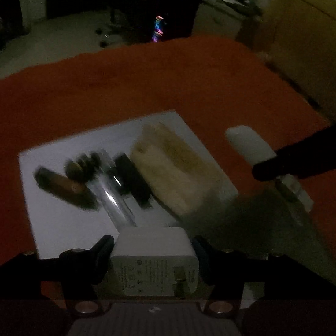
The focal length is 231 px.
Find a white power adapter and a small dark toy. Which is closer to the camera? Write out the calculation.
White power adapter: pixel (154, 262), depth ≈ 11.1 cm
Small dark toy: pixel (83, 165), depth ≈ 37.2 cm
Compare the depths: 11.1 < 37.2
Closer to the camera: white power adapter
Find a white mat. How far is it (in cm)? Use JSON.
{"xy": [58, 213], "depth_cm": 34.8}
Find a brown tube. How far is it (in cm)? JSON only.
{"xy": [64, 185], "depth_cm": 34.3}
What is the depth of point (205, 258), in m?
0.111
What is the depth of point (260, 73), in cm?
75.0
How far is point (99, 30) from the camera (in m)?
1.694
